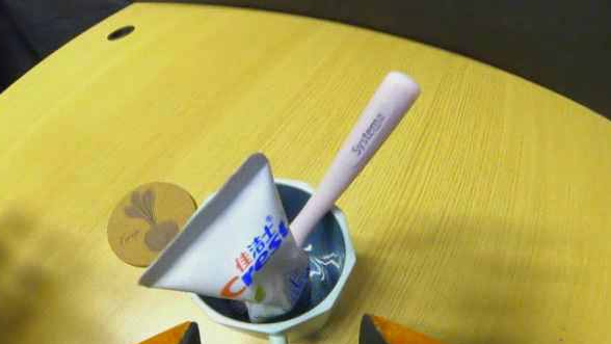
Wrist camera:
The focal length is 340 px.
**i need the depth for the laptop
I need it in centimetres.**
not visible

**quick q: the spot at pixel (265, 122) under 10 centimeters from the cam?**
nope

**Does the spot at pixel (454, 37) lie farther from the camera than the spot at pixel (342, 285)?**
yep

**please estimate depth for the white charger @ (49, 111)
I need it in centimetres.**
no white charger in view

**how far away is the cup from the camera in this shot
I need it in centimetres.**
11.9

